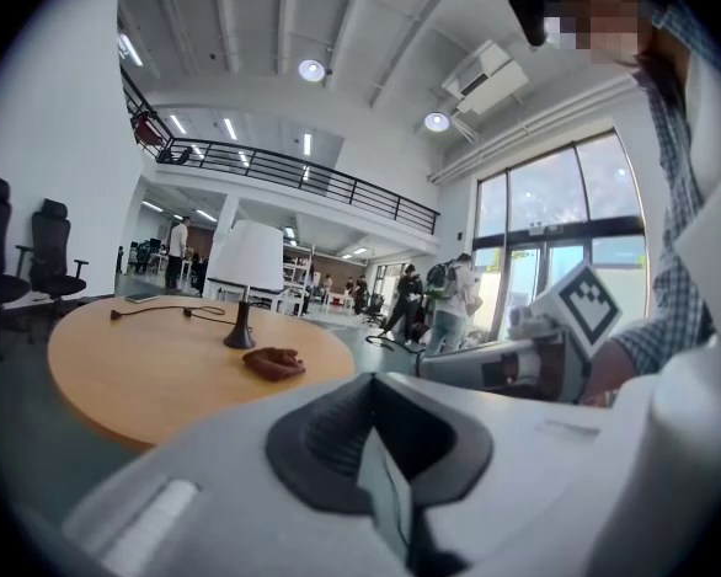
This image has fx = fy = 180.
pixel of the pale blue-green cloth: pale blue-green cloth not found
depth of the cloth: 0.39 m
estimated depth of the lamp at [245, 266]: 0.40 m
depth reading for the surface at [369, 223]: 3.94 m
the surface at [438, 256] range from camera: 4.30 m
